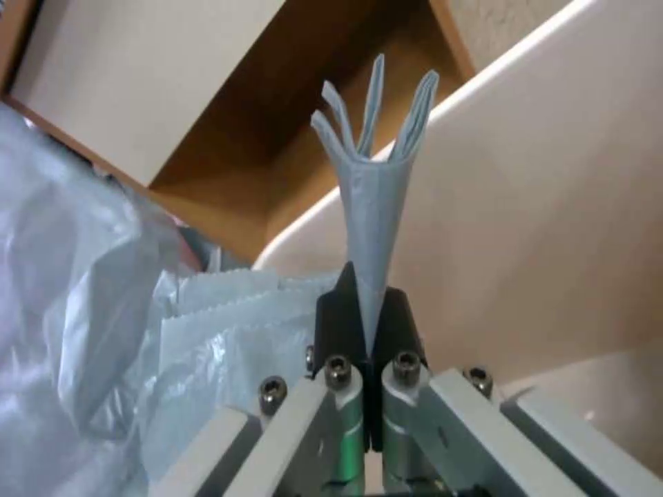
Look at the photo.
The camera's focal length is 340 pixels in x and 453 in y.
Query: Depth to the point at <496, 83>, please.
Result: about 0.173 m
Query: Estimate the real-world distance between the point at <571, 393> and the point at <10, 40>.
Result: about 0.578 m
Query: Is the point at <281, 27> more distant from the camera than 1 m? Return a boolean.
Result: false
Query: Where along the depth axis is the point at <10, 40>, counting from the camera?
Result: about 0.307 m
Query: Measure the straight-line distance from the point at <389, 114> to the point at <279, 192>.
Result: about 0.238 m
